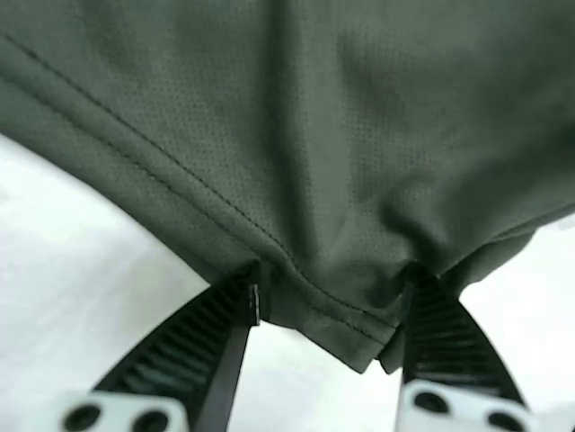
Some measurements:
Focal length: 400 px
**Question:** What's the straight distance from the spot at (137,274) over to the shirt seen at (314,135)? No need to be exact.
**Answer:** 7 cm

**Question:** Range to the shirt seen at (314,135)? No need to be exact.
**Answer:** 11 cm

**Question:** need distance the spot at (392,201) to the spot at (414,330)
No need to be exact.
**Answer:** 4 cm

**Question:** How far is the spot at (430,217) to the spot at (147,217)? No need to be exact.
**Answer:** 8 cm

